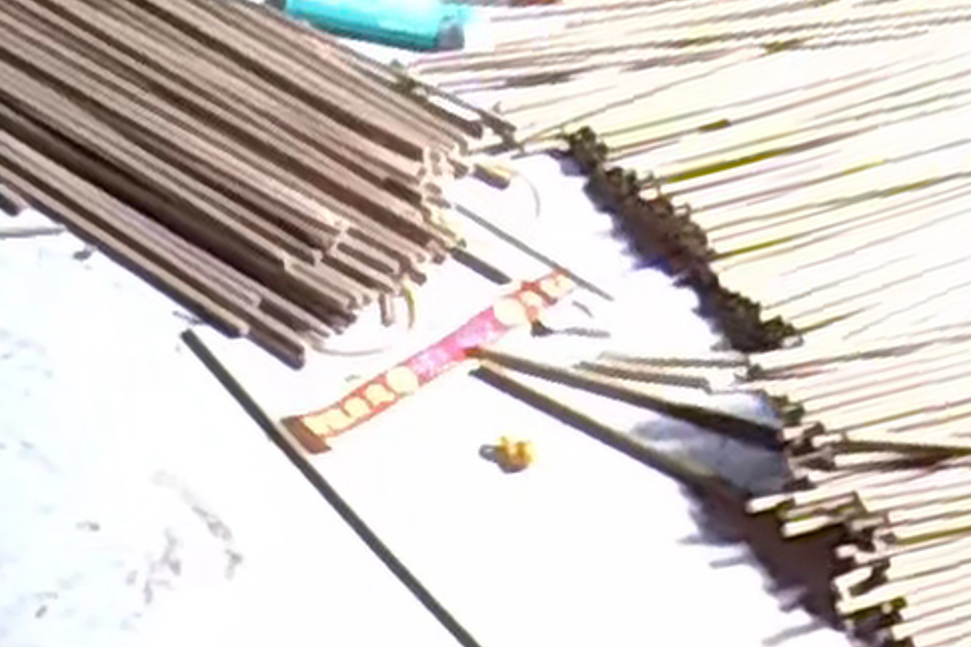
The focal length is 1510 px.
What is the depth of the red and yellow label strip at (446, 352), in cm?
51.4
